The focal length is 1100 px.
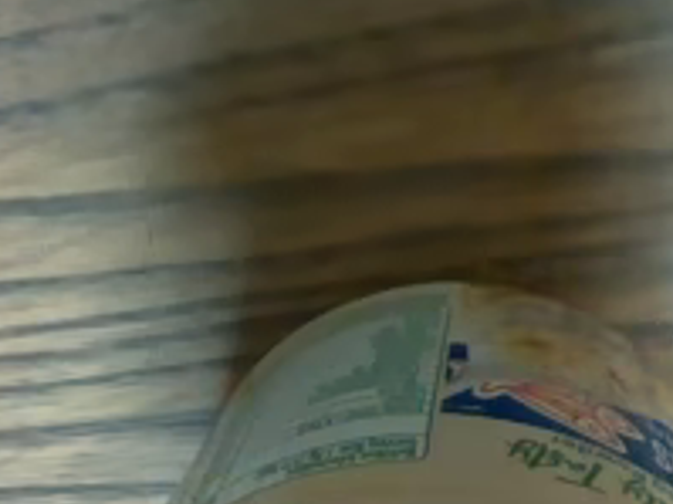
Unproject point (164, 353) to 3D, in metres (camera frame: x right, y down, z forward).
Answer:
(-0.022, 0.013, 0.145)

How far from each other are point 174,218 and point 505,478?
67mm

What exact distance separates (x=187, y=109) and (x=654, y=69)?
55 millimetres

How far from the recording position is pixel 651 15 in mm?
123

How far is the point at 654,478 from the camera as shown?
9.4 cm

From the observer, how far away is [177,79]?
0.440 ft

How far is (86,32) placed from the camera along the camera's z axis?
0.440 ft

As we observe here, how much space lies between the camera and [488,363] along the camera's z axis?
0.11 metres

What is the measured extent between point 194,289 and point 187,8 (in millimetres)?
35

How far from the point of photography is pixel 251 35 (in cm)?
13.1

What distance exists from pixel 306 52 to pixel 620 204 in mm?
41

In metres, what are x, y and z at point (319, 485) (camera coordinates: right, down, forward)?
(-0.001, 0.019, 0.088)

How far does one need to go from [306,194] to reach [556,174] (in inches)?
1.20

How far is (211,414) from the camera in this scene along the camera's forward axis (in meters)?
0.15

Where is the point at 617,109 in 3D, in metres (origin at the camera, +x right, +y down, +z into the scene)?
(0.033, -0.017, 0.127)

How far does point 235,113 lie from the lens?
0.13 metres

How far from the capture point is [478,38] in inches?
5.01
